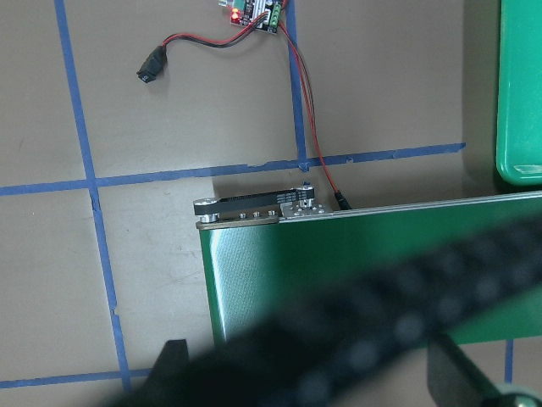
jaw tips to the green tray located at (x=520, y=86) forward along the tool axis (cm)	29.1
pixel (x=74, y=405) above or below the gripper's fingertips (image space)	below
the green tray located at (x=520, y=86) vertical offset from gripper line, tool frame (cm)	15.6 up
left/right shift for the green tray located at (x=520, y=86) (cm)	25.7 to the right
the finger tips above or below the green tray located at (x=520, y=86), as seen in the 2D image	below
